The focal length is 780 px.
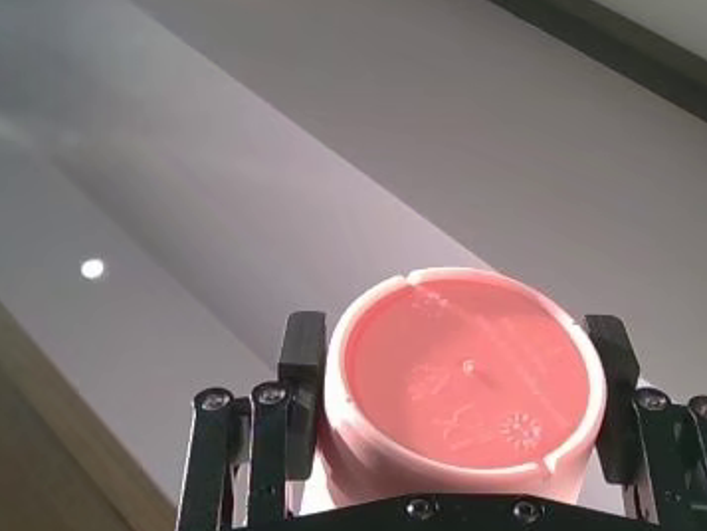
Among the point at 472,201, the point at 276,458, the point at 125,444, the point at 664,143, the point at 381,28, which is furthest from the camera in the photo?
the point at 125,444

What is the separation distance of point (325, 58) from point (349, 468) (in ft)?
2.60

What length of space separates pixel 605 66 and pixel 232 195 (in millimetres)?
496

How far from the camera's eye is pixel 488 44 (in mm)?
938

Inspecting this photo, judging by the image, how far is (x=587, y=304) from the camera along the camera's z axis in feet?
2.23

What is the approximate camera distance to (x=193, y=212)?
3.761 feet

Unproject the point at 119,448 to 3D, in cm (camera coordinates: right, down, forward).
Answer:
(-35.6, 28.0, 122.5)

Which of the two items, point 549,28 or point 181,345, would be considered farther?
point 181,345

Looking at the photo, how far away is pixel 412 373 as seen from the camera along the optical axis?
154mm

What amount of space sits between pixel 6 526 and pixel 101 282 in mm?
415

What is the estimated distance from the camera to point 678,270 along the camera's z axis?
2.350 feet

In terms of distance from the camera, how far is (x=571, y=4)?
967mm

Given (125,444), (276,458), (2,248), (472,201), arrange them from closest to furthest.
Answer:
(276,458)
(472,201)
(125,444)
(2,248)

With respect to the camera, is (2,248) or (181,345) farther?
(2,248)

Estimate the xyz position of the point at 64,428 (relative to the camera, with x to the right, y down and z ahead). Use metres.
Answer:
(-0.450, 0.255, 1.252)

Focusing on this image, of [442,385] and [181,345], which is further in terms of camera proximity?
[181,345]

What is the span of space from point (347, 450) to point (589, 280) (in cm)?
59.2

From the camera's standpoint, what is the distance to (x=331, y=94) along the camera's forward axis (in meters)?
0.85

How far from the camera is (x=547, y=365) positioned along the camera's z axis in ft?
0.51

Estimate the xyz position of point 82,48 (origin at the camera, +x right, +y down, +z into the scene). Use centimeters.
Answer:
(-38.8, -31.2, 113.5)

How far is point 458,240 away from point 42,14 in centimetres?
80.4

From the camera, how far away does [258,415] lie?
5.92 inches

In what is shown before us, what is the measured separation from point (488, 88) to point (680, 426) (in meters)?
0.77
